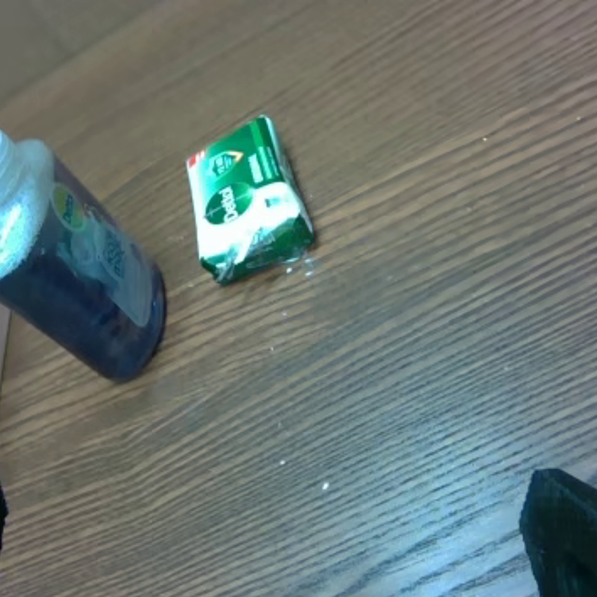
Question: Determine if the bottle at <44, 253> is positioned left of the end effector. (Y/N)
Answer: Y

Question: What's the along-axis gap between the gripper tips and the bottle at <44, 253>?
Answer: 136 mm.

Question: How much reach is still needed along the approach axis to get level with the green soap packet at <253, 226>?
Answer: Roughly 184 mm.

